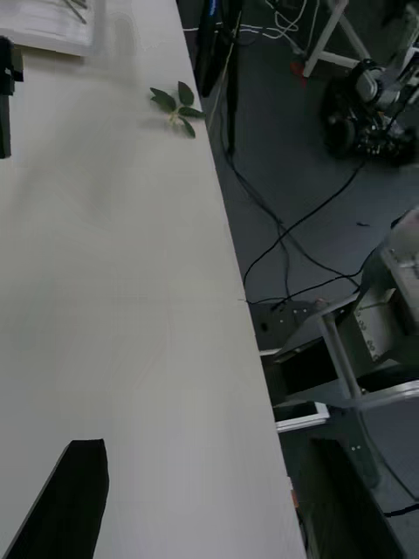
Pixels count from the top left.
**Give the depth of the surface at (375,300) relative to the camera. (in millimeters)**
It's about 540 millimeters away.

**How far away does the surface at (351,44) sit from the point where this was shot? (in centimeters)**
Its depth is about 280.6 centimeters.

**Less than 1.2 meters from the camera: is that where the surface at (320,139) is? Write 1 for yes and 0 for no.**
0

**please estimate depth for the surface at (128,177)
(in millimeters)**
About 496 millimeters from the camera.

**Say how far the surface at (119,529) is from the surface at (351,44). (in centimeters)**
Best guess: 355.6 centimeters.

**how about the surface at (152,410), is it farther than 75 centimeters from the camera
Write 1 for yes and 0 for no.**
0

